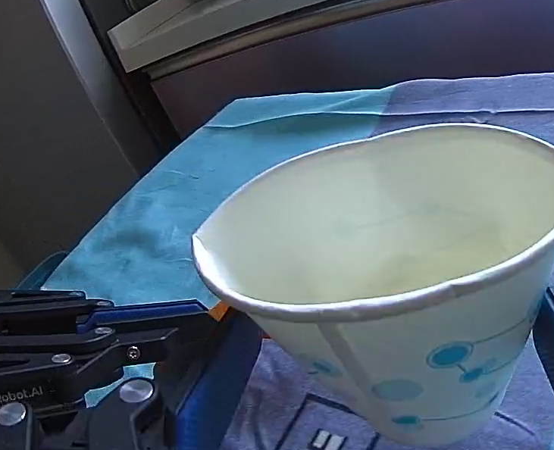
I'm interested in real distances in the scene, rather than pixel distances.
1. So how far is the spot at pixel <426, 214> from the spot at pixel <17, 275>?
1685 mm
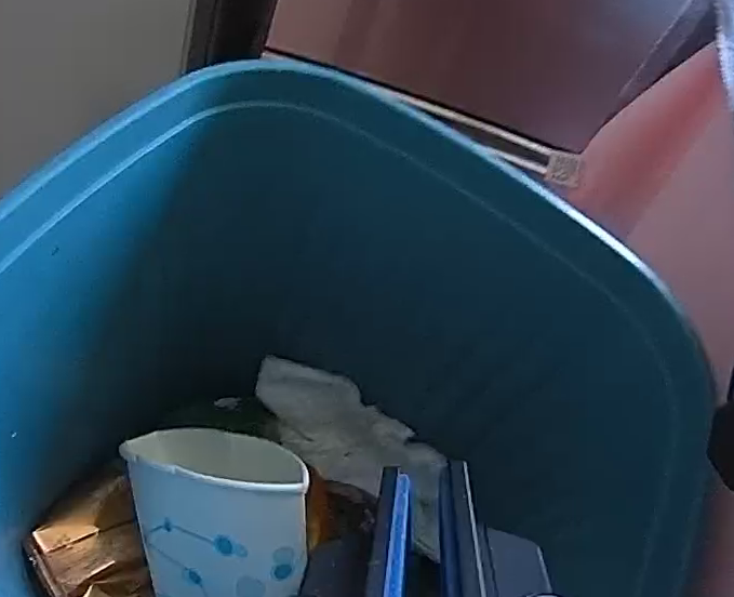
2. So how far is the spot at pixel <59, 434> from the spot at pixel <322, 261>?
115 mm
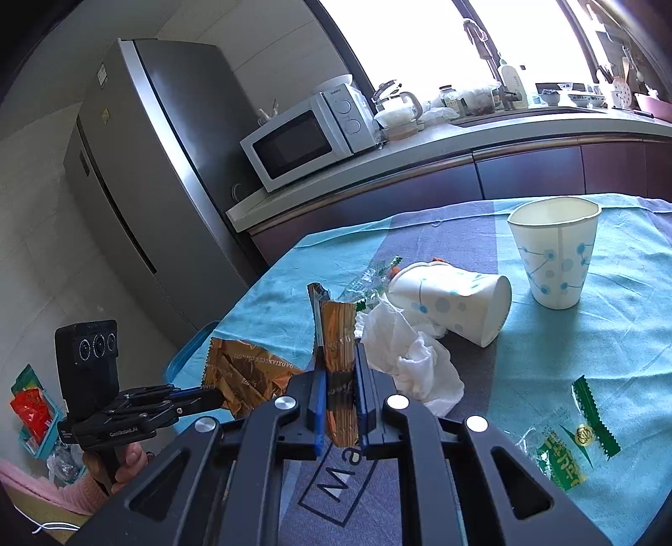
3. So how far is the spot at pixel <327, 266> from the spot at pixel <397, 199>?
356 mm
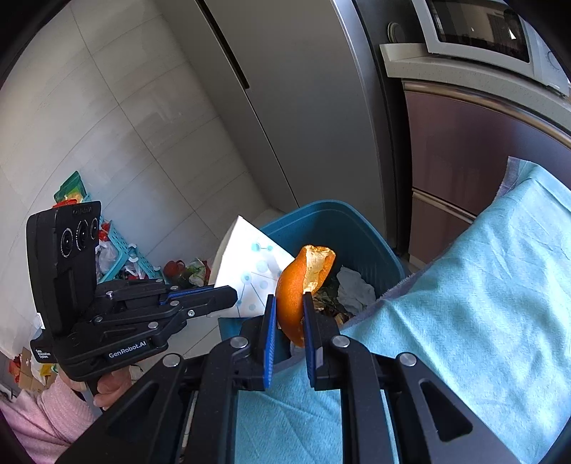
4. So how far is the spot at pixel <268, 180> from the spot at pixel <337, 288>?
938 mm
